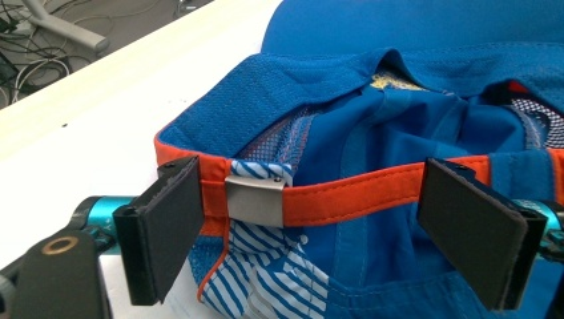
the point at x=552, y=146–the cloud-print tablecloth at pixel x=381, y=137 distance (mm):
Can't see any cloud-print tablecloth
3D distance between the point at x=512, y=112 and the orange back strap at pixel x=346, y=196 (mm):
91
